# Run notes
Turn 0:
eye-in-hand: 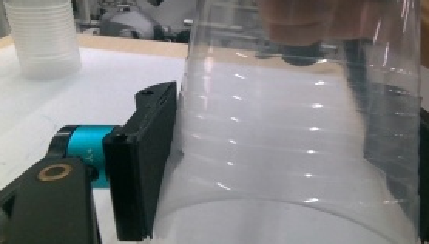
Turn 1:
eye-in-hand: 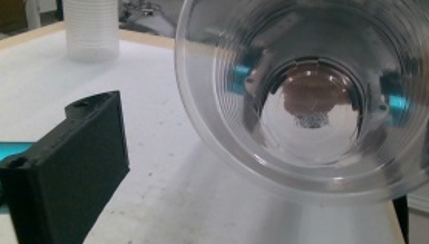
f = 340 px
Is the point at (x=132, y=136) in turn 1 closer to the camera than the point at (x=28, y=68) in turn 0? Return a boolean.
True
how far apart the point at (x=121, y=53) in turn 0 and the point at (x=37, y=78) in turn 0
Around 12.7cm
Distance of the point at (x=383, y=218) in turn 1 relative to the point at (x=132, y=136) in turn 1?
Around 24.0cm
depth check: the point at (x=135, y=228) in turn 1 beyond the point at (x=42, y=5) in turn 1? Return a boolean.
False
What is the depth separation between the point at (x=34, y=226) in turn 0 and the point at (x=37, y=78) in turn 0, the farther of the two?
Around 36.7cm
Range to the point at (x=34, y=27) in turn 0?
Around 39.6cm
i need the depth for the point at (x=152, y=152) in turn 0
Around 8.6cm
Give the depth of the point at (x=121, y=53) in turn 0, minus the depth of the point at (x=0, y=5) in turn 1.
-163.2cm
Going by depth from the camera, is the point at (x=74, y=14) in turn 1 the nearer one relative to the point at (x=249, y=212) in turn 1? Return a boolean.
False
